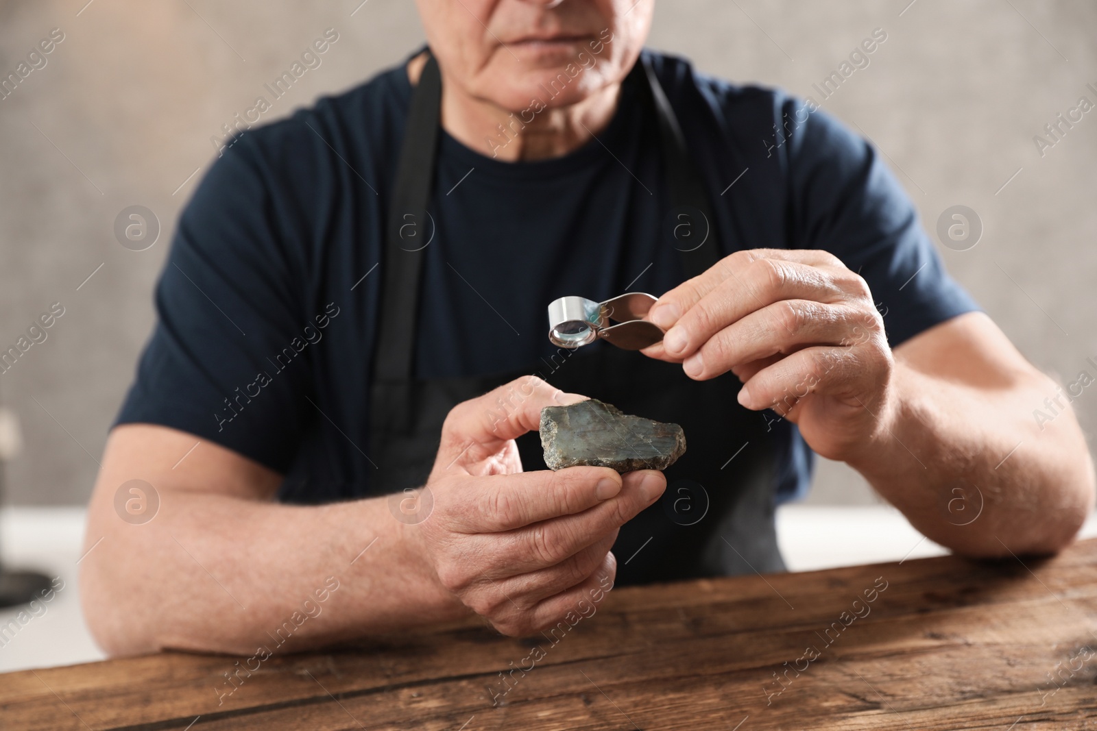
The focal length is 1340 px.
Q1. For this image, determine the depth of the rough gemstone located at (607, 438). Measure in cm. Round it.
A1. 65 centimeters

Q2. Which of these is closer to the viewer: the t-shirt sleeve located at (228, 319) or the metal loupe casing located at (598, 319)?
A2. the metal loupe casing

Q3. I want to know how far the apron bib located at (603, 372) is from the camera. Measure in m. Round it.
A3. 0.82 meters

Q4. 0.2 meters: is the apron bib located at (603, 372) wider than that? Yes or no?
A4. yes

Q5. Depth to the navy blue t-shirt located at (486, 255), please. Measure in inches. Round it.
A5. 35 inches

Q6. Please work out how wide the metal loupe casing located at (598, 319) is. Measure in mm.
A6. 19 millimeters

